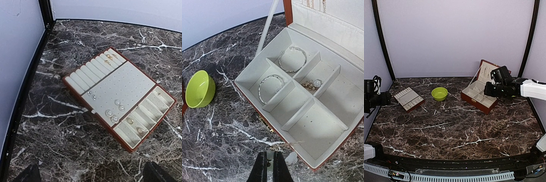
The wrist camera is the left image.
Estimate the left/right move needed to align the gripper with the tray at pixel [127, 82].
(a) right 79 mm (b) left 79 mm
(a) right 79 mm
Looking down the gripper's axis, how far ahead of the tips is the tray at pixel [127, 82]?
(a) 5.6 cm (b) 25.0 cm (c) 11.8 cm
(b) 25.0 cm
